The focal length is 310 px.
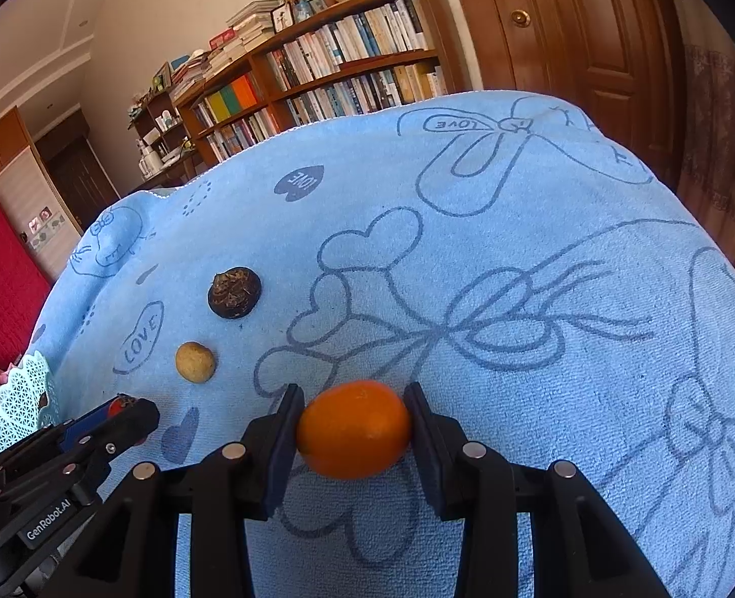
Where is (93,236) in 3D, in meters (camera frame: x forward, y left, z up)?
(0.336, 0.423, 0.104)

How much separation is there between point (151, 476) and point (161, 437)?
0.125 meters

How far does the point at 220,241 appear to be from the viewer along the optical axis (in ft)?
0.951

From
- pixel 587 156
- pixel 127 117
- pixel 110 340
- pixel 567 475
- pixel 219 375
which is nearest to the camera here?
pixel 567 475

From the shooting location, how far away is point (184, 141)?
191.5 centimetres

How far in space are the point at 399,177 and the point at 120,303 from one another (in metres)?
0.340

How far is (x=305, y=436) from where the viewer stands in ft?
0.319

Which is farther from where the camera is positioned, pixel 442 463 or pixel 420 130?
pixel 420 130

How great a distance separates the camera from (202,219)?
358mm

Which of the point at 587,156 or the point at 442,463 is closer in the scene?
the point at 442,463

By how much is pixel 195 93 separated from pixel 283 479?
1.969 m

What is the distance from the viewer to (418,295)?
16.8cm

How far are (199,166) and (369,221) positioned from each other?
2087 millimetres

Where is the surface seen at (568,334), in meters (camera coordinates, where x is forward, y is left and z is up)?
(0.125, -0.096, -0.016)

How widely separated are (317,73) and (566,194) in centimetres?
126.4

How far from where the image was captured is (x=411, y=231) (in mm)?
206

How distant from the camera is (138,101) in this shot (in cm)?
167.2

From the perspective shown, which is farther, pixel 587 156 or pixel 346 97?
pixel 346 97

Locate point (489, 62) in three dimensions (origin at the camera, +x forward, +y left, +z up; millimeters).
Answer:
(851, -467, 891)

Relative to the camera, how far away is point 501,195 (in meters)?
0.205

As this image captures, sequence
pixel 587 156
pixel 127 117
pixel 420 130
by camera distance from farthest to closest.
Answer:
pixel 127 117, pixel 420 130, pixel 587 156

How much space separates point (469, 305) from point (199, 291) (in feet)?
0.708

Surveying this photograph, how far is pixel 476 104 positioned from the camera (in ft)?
1.092
